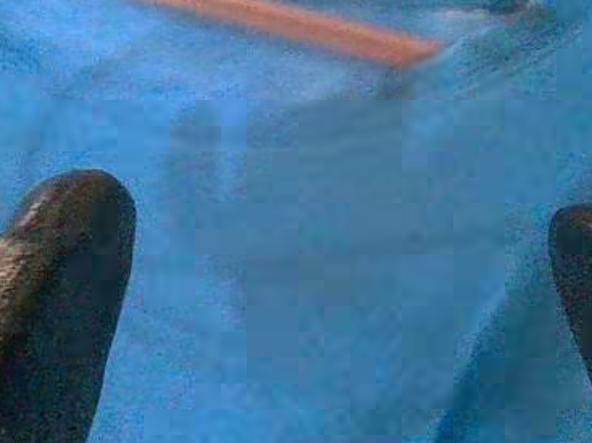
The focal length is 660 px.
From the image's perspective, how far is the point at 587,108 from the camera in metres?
0.161

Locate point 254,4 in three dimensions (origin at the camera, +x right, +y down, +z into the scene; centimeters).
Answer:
(-1.2, -6.1, 17.9)

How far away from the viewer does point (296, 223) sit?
193mm

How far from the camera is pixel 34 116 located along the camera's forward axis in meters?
0.195

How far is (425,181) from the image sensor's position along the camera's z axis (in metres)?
0.179

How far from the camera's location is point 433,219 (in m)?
0.183

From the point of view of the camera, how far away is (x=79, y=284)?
0.262ft

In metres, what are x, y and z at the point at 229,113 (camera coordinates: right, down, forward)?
(-0.019, -0.031, 0.185)

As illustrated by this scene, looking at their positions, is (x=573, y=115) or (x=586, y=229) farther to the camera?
(x=573, y=115)

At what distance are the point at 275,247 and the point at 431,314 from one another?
51 millimetres

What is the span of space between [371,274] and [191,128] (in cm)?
6.9

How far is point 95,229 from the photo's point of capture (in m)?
0.085

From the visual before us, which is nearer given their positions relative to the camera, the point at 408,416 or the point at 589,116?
the point at 589,116

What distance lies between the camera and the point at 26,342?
0.066m

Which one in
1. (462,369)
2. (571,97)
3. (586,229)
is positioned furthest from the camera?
(462,369)

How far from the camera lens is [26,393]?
66mm

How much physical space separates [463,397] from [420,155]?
8.5cm

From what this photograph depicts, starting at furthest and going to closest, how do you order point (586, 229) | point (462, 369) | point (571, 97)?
point (462, 369) > point (571, 97) > point (586, 229)

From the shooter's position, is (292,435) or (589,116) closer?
(589,116)

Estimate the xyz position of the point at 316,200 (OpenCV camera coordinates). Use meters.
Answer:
(0.006, -0.006, 0.189)

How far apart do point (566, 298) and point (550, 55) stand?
3.19 inches

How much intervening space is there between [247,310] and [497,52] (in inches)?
4.26
